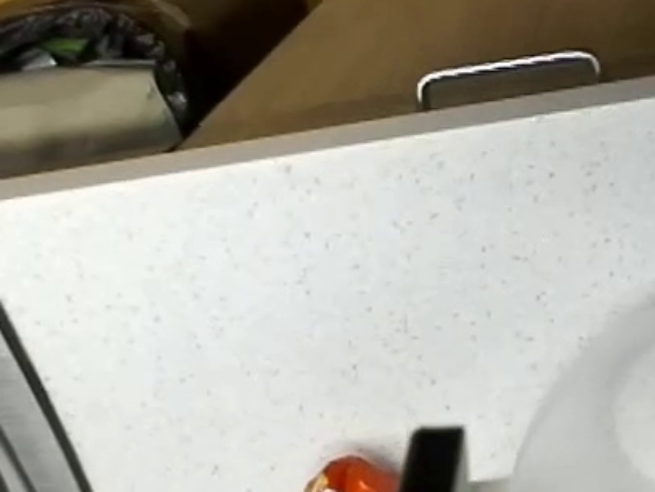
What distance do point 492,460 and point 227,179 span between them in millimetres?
201

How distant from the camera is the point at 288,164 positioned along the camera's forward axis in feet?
1.890

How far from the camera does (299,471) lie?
0.650m

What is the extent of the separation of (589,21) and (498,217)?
0.314 meters

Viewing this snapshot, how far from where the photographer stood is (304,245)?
59.2 cm

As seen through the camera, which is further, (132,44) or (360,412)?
(132,44)

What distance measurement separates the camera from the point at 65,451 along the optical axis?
677 mm

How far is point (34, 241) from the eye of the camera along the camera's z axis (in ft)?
2.051

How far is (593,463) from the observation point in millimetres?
601

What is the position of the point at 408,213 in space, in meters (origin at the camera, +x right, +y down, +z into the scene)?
(0.040, -0.016, 0.572)

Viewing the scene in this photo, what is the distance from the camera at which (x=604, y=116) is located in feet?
1.737

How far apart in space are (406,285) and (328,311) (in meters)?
0.044

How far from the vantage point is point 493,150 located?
54.9cm

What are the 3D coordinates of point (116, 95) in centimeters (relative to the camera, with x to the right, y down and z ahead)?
(-16.4, -11.9, 101.4)

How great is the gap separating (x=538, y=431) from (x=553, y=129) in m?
0.143

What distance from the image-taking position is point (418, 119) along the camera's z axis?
572mm

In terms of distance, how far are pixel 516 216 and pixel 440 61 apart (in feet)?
0.878

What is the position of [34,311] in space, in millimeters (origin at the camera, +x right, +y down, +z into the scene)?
(-146, 35, 642)

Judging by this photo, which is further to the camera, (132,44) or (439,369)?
(132,44)

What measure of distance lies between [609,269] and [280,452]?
8.24 inches
